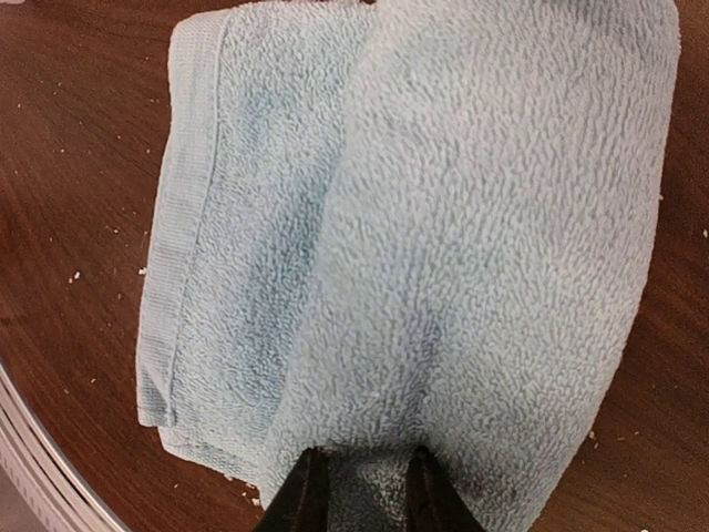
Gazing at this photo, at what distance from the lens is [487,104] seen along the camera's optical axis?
0.210ft

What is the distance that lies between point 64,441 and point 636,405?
0.930 feet

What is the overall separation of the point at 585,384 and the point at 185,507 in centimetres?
17.1

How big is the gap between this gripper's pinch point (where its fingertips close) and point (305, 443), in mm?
20

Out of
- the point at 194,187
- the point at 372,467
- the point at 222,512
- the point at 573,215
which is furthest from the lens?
the point at 222,512

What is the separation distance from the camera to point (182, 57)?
0.301 ft

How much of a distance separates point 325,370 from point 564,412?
0.05 metres

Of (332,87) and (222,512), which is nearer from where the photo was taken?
(332,87)

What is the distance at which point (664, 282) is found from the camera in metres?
0.09

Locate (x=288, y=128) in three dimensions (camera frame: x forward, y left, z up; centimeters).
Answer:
(9.6, 1.9, 3.7)

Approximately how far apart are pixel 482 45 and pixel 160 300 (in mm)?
113

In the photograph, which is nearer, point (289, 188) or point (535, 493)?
point (535, 493)

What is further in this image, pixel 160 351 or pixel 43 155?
pixel 43 155

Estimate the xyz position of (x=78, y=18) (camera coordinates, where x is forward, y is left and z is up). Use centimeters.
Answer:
(14.4, 16.6, 14.5)

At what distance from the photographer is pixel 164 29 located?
0.13m

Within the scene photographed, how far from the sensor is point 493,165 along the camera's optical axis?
0.07 metres

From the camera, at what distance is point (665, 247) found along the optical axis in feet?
0.29

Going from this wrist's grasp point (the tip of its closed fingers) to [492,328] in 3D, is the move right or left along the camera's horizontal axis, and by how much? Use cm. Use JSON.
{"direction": "right", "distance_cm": 2.4}

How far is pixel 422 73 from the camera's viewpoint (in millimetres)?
67

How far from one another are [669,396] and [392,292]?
0.10 metres

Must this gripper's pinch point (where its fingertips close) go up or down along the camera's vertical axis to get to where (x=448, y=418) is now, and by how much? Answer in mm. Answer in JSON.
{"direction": "up", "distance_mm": 21}

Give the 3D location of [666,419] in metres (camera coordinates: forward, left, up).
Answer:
(0.088, -0.101, -0.051)

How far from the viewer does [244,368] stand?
0.10m

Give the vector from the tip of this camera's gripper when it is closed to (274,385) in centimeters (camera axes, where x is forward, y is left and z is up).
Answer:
(0.8, 2.6, 2.0)

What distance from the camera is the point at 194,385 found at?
0.11m

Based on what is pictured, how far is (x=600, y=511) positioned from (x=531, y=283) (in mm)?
104

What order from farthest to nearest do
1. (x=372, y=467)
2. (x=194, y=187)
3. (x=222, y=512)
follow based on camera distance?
(x=222, y=512) → (x=194, y=187) → (x=372, y=467)
